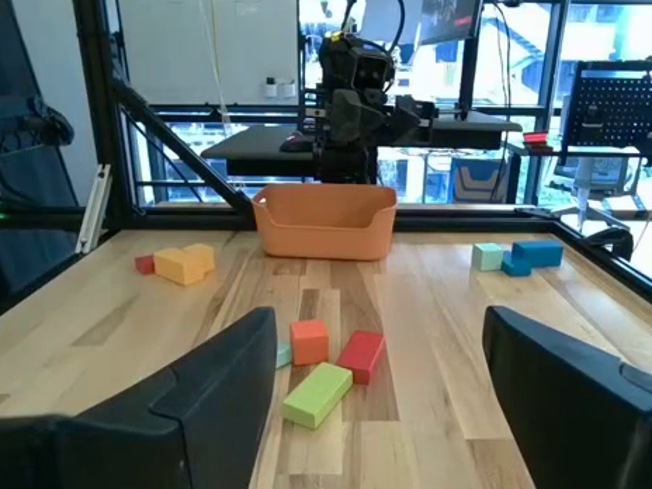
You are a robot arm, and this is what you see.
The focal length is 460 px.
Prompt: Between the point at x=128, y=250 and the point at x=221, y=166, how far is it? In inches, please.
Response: About 20.2 inches

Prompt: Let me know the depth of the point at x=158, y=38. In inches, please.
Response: About 121.7 inches

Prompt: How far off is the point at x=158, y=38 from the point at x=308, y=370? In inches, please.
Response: About 128.7 inches

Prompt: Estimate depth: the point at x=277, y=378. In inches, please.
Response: About 15.3 inches

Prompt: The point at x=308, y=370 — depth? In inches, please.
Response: About 15.8 inches

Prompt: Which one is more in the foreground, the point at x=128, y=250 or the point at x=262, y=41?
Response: The point at x=128, y=250

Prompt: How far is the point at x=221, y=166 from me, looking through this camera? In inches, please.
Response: About 45.2 inches

